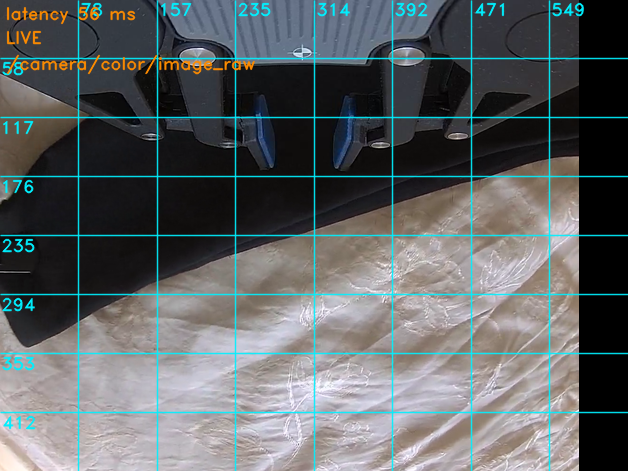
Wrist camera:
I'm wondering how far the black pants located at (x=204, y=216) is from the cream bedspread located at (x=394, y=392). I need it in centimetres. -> about 19.0 cm
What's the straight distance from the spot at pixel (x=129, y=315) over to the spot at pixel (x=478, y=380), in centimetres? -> about 27.8 cm
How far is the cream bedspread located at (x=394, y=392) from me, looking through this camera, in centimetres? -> about 24.5 cm
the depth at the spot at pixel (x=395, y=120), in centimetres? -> about 8.6 cm
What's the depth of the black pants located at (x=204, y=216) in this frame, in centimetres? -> about 19.5 cm
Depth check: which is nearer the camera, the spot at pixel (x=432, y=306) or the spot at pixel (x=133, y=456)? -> the spot at pixel (x=432, y=306)
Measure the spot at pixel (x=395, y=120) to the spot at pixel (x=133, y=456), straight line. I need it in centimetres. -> about 36.3 cm
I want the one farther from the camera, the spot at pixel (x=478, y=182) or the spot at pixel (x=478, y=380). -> the spot at pixel (x=478, y=380)
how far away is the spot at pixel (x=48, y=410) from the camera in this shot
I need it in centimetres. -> about 24.9 cm
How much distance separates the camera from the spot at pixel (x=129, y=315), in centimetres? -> about 23.2 cm
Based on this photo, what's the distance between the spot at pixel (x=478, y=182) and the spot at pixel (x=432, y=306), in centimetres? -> about 9.0 cm
